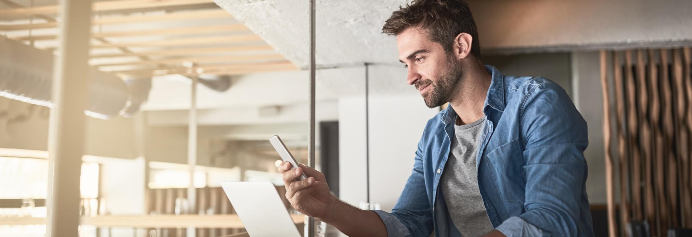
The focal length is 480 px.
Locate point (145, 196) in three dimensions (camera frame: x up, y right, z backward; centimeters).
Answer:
(-145, -371, -883)

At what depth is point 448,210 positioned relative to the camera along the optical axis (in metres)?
1.46

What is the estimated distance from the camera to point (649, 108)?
165 inches

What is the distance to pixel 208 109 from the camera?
8.02 meters

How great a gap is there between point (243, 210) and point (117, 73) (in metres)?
4.44

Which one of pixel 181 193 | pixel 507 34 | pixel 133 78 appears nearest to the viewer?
pixel 507 34

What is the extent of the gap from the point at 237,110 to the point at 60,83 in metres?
7.43

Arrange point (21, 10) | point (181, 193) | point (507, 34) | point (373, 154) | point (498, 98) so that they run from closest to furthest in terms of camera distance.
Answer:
point (498, 98) < point (21, 10) < point (507, 34) < point (373, 154) < point (181, 193)

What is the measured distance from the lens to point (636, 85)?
14.0 feet

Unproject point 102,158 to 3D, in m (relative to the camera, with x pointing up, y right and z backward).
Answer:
(-0.79, -4.76, -9.32)

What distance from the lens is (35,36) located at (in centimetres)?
298

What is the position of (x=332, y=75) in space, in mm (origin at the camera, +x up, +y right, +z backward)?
(268, -83, -2959)

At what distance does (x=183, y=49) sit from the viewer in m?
3.71

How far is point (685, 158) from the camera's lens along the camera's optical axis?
12.9ft

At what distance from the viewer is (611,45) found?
272 centimetres

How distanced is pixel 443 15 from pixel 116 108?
370 cm

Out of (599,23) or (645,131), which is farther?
(645,131)

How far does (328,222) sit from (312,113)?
0.31 meters

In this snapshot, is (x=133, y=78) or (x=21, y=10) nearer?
(x=21, y=10)

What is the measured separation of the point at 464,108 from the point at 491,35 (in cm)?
160

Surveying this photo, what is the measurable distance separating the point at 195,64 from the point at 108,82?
0.91 metres

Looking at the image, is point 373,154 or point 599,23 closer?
point 599,23

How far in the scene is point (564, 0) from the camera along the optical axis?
2.78 metres
